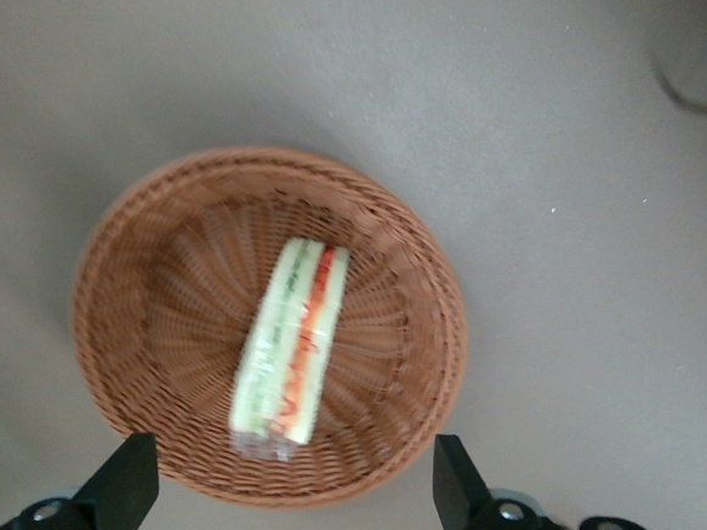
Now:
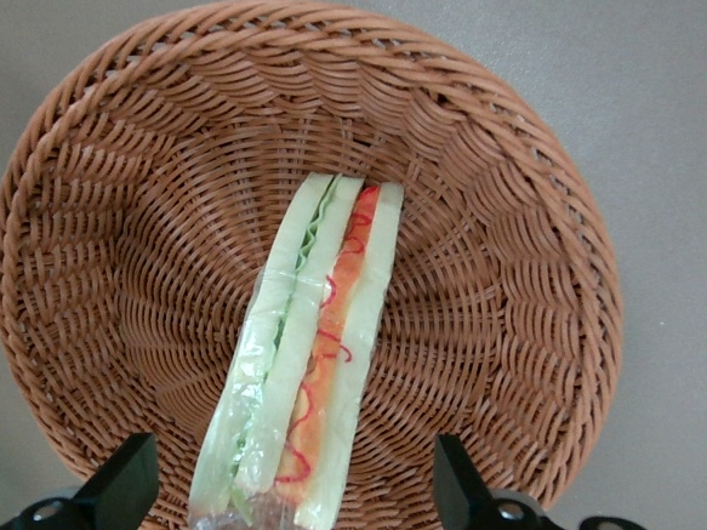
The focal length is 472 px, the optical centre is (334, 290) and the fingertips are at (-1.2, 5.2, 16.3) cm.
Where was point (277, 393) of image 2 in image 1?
[278, 368]
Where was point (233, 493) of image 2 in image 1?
[255, 420]
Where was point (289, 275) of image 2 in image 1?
[281, 302]
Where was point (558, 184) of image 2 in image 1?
[432, 260]
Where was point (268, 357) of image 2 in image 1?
[271, 348]
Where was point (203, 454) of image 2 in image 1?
[240, 400]
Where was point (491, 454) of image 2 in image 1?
[396, 415]
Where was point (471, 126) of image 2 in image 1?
[388, 225]
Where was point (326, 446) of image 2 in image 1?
[305, 397]
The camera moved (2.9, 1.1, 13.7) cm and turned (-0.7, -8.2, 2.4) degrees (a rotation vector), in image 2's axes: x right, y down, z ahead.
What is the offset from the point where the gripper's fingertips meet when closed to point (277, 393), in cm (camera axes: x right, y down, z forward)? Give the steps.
In image 1: (278, 368)
Lens distortion: small
With the camera's turn undone = (278, 368) rotated by (0.7, 8.2, -2.4) degrees = (349, 362)
Disparity in x = 349 − 277 = 72 px
Pixels from centre = 349 − 334 = 15 px
Depth = (focal length × move right − pixels from centre × move ahead) ÷ disparity = (472 × 2.9 − 15 × 13.7) ÷ 72 = (1368.8 − 205.5) ÷ 72 = 1163.3 ÷ 72 = 16.2 cm
Right of the camera = (x − centre x) × depth ÷ focal length = (277 − 334) × 16.2 ÷ 472 = -2.0 cm
Down from the camera = (y − centre y) × depth ÷ focal length = (393 − 290) × 16.2 ÷ 472 = 3.5 cm
From the fingertips = (right, down, depth) − fingertips = (-2.0, 3.5, 16.2) − (-1.2, 5.2, 16.3) = (-0.8, -1.7, -0.1) cm
Between the fingers? maybe
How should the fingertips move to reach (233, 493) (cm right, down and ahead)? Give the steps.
In image 1: (255, 420)
Lens distortion: small
With the camera's turn undone = (255, 420) rotated by (0.7, 8.2, -2.4) degrees = (329, 414)
Disparity in x = 329 − 233 = 96 px
Pixels from centre = 329 − 334 = -5 px
Depth = (focal length × move right − pixels from centre × move ahead) ÷ disparity = (472 × 2.9 − (-5) × 13.7) ÷ 96 = (1368.8 − (-68.5)) ÷ 96 = 1437.3 ÷ 96 = 15.0 cm
Right of the camera = (x − centre x) × depth ÷ focal length = (233 − 334) × 15.0 ÷ 472 = -3.2 cm
Down from the camera = (y − centre y) × depth ÷ focal length = (493 − 290) × 15.0 ÷ 472 = 6.5 cm
From the fingertips = (right, down, depth) − fingertips = (-3.2, 6.5, 15.0) − (-1.2, 5.2, 16.3) = (-2.0, 1.3, -1.3) cm
Between the fingers? maybe
